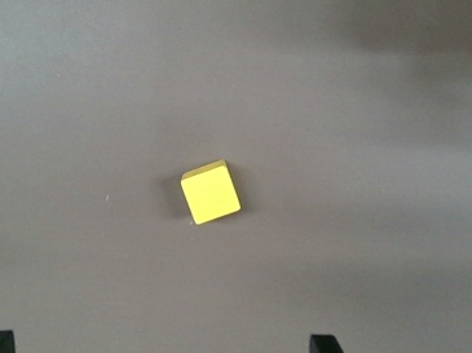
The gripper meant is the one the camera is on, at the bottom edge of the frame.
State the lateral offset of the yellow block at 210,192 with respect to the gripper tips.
Right 2.4 centimeters.

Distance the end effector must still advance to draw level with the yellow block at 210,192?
34.6 centimeters.

